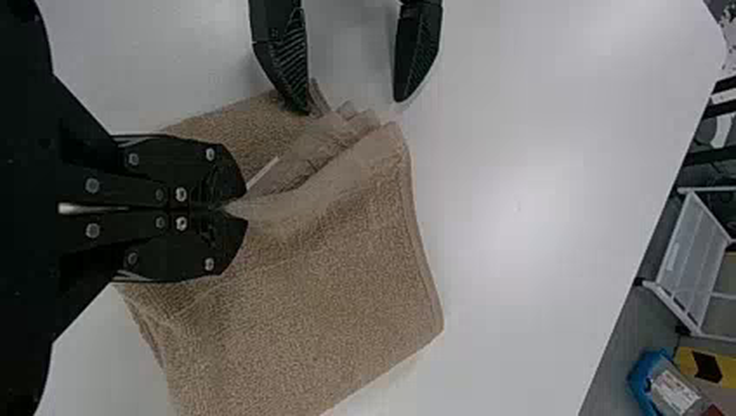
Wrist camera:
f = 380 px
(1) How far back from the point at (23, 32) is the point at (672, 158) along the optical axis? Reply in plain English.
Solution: by 0.380 metres
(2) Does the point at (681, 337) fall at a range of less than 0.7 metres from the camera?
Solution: no
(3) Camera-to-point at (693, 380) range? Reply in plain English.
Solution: Roughly 1.707 metres.
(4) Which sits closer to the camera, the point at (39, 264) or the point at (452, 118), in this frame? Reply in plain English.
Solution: The closer one is the point at (39, 264).
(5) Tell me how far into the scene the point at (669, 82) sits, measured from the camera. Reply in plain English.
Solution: The point at (669, 82) sits about 0.485 metres away.
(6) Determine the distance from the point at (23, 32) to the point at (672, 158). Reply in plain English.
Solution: 0.603 metres
